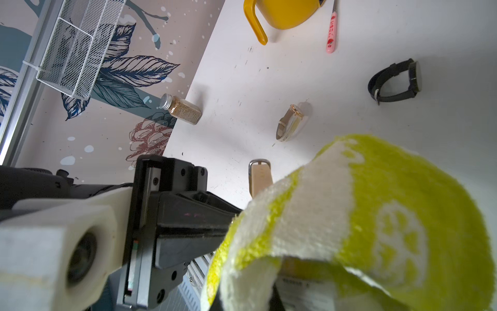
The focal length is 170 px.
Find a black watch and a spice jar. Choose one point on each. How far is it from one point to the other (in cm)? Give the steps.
Black watch: pixel (395, 80), depth ≈ 27.8 cm
Spice jar: pixel (182, 109), depth ≈ 52.2 cm
Offset in the image plane ≈ 43.0 cm
Depth offset = 52.2 - 27.8 = 24.4 cm
Straight-line distance = sqrt(offset in the image plane^2 + depth offset^2) = sqrt(43.0^2 + 24.4^2) = 49.4 cm
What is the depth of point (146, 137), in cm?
67.7
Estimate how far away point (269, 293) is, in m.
0.062
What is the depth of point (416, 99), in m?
0.259
